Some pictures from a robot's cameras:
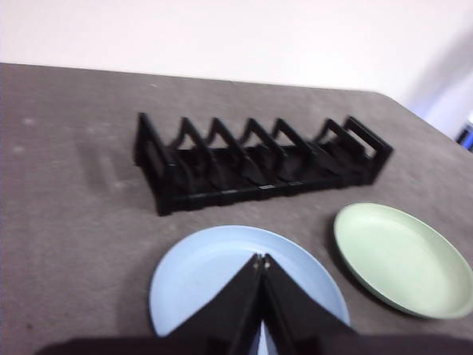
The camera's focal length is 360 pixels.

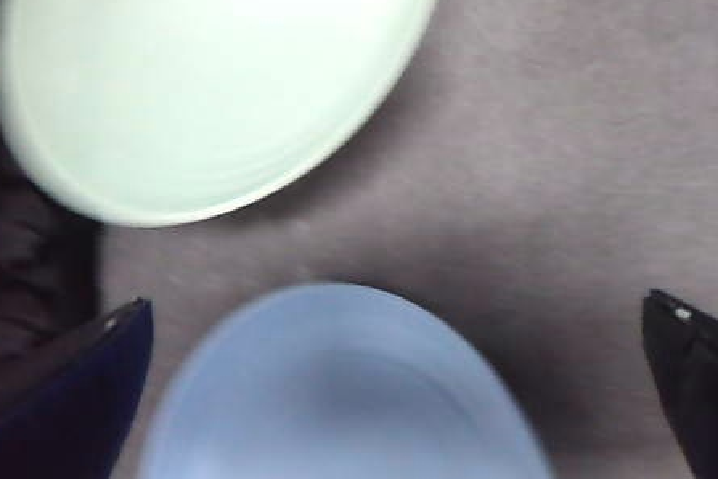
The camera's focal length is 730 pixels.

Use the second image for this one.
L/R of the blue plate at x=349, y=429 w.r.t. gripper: left
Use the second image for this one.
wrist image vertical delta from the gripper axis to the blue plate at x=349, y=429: 5.7 in down
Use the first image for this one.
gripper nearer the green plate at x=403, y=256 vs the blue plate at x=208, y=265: the blue plate
